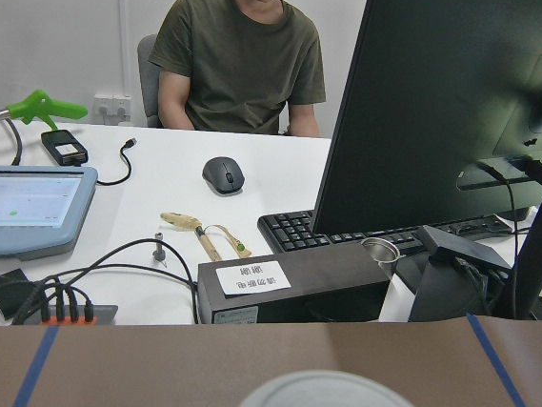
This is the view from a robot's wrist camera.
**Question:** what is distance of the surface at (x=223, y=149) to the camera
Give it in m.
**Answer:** 0.967 metres

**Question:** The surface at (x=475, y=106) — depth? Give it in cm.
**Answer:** 45.6 centimetres

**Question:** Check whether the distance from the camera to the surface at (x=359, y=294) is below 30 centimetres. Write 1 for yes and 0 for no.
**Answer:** 0

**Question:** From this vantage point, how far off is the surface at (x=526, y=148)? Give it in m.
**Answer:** 0.525 metres

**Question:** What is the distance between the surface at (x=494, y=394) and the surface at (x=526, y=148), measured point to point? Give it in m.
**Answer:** 0.297 metres

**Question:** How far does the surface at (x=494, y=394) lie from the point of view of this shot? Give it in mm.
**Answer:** 378 millimetres

